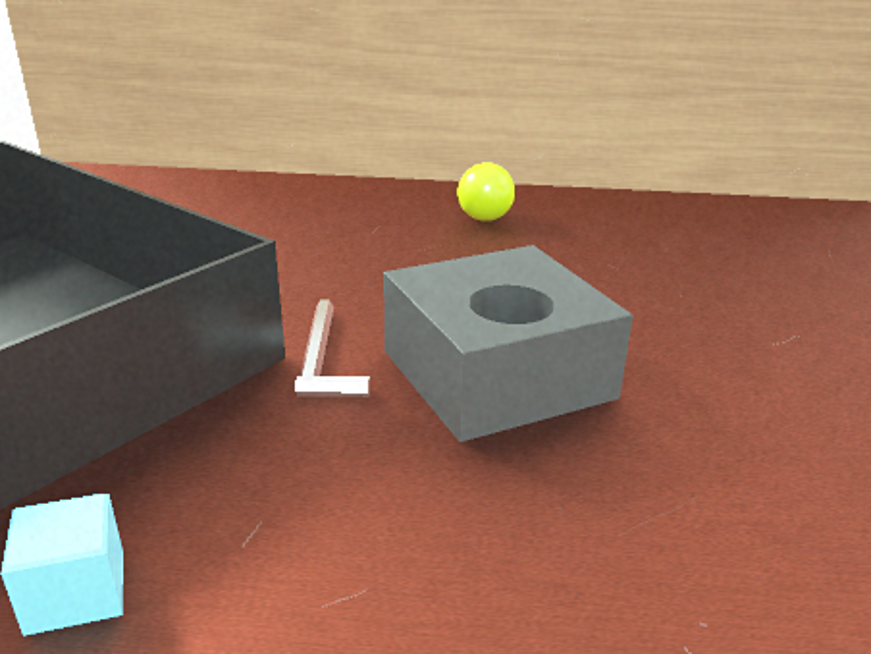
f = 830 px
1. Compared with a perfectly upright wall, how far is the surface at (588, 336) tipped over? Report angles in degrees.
1
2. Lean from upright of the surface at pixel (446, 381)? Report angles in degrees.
0
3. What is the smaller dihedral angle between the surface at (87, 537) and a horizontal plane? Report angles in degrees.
0
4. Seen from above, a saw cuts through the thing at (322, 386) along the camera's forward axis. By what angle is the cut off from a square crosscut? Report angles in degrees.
89
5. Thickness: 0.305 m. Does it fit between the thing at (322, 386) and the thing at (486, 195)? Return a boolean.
false
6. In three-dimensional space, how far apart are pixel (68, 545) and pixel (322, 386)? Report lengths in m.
0.148
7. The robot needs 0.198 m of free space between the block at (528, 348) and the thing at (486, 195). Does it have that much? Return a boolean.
false
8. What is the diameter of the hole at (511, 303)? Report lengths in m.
0.039
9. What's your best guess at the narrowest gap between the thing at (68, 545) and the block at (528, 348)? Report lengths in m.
0.143
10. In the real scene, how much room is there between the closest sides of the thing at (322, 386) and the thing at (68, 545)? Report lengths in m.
0.114
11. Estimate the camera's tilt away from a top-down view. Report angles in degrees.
61
